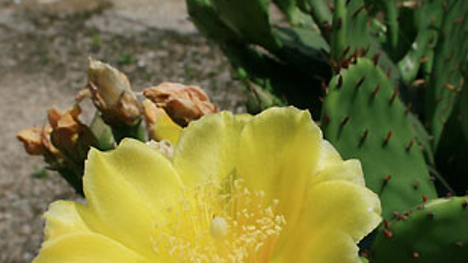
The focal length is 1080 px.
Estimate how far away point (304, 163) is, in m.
0.260
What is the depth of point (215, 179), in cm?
27.8
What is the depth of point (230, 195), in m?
0.277
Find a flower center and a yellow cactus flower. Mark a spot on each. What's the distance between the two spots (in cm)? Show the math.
Flower center: pixel (219, 238), depth ~ 26.5 cm
Yellow cactus flower: pixel (215, 250), depth ~ 27.2 cm
Gap across the image ~ 0.4 cm
Depth gap = 27.2 - 26.5 = 0.7 cm
Straight-line distance = sqrt(gap across the image**2 + depth gap**2) = sqrt(0.4**2 + 0.7**2) = 0.8 cm
